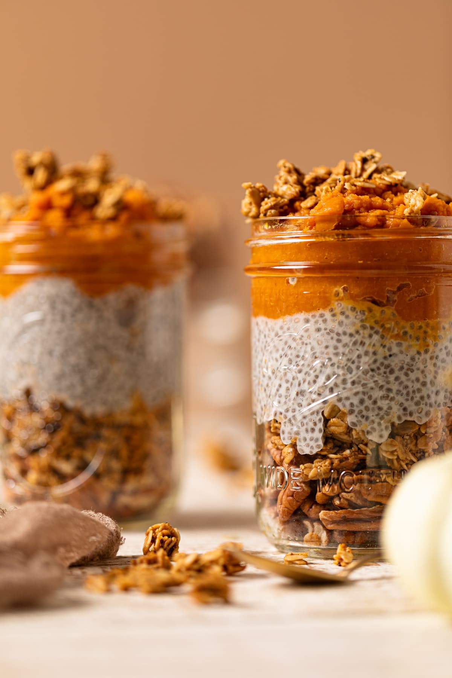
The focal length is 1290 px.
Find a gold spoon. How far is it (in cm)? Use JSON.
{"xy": [303, 569], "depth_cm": 45.6}
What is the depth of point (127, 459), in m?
0.61
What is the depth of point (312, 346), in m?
0.49
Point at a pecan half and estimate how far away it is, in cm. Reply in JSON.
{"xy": [352, 518], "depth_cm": 49.1}
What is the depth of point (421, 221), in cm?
48.4
